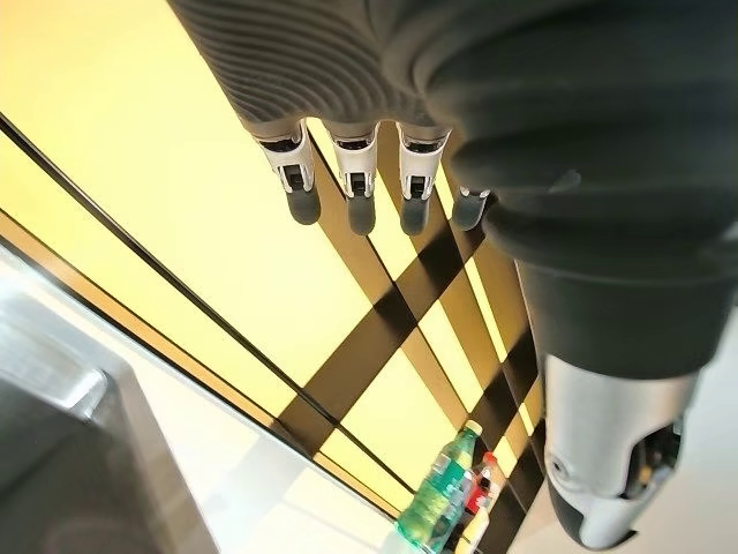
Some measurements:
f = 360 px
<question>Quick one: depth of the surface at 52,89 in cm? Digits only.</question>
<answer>39.9</answer>
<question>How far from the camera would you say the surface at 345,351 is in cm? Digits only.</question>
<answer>79.5</answer>
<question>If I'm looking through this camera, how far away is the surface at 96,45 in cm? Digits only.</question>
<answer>41.2</answer>
